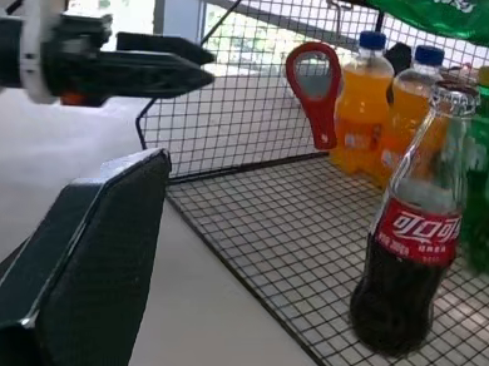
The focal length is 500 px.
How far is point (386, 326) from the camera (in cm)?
30.8
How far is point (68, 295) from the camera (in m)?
0.061
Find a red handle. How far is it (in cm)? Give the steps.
Position in the image: (319, 108)
Edge pixels: (313, 41), (313, 142)
Apparent span = 142 - 41 = 101 px
Physical span: about 8.7 cm
Distance = focal length * physical span / apparent span = 500 * 8.7 / 101 = 43.1 cm
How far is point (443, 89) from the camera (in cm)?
27.8
